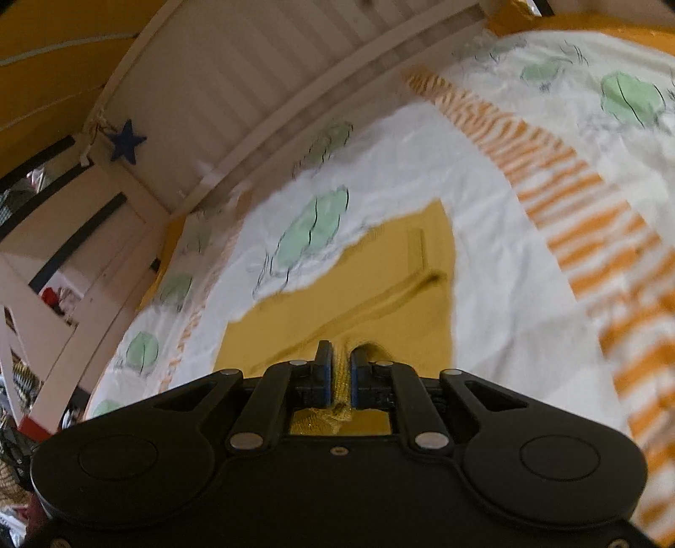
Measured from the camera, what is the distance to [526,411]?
6.1cm

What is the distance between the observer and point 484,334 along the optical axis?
0.22 m

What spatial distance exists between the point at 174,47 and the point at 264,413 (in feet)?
4.94

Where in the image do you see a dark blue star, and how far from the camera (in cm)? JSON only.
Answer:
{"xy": [127, 141], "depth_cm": 116.6}

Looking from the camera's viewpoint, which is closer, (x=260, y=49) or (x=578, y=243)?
(x=578, y=243)

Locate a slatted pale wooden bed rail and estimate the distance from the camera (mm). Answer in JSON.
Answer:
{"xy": [253, 84], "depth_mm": 1075}

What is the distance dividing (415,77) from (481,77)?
1.024 feet

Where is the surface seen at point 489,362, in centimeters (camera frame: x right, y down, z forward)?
(10.5, 6.2, 20.1)

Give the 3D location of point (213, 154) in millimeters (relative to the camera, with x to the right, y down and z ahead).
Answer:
(-581, -554, 1271)

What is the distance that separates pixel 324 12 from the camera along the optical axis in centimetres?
87.6

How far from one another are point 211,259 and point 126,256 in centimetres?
51.4

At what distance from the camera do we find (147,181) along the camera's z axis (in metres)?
1.35

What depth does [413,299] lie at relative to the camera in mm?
297

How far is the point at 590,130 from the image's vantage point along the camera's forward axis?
26.1 centimetres

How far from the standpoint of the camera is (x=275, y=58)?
1005 mm

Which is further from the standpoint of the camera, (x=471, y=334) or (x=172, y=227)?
(x=172, y=227)

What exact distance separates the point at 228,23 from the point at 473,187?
121.9cm

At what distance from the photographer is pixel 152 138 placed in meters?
1.20

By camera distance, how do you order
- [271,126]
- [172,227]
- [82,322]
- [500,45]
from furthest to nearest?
[172,227], [271,126], [82,322], [500,45]
